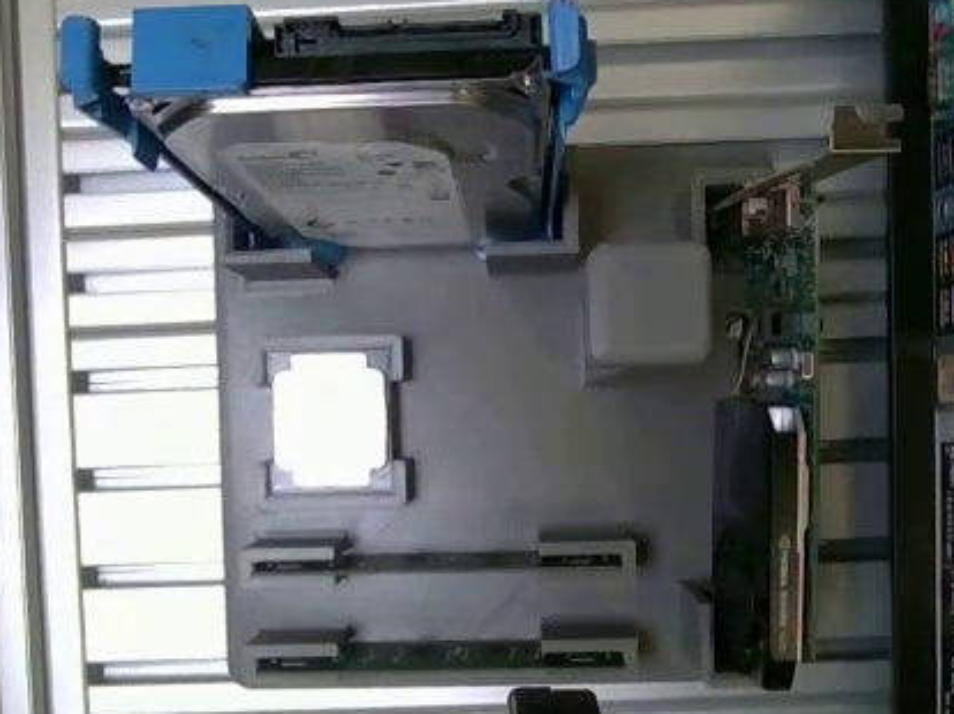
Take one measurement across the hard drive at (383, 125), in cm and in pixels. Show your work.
Real size ≈ 11.2 cm
Edges: (117, 131), (571, 122)
Size in pixels = √((571 - 117)² + (131 - 122)²) = 454 px
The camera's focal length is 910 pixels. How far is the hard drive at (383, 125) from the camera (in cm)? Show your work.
Depth = focal length × real size / size in pixels = 910 × 11.2 / 454 = 22.4 cm
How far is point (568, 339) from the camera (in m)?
0.352
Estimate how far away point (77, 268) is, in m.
0.369
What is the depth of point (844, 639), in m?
0.355
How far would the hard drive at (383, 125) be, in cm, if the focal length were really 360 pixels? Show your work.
Depth = focal length × real size / size in pixels = 360 × 11.2 / 454 = 8.9 cm
